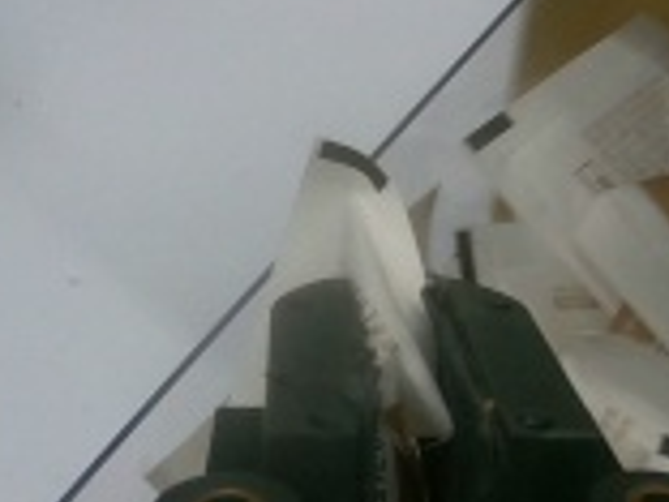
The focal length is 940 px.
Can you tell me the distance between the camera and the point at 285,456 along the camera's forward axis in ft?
0.248

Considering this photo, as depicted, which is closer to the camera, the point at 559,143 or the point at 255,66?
the point at 559,143

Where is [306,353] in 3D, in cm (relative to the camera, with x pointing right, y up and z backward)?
(-0.3, -1.0, -8.8)

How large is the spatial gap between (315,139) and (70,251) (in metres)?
0.078

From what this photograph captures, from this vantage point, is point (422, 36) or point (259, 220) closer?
point (259, 220)

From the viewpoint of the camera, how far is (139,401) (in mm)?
211

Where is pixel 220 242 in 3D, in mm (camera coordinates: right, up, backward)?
(-30, 2, -245)

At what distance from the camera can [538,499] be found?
7.5 cm

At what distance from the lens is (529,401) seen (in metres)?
0.080

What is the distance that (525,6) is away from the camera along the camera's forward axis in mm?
175

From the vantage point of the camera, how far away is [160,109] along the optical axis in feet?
0.936

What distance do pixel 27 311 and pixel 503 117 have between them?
5.02 inches

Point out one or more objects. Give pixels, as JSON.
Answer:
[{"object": "clear plastic tray", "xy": [126, 474]}, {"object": "small white paper sachet", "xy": [353, 238]}]

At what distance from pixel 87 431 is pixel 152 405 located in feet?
0.050

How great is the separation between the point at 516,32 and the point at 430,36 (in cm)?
13.9

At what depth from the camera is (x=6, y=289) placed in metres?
0.234

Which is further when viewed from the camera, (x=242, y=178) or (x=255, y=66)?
(x=255, y=66)

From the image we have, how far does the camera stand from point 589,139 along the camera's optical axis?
0.555 feet
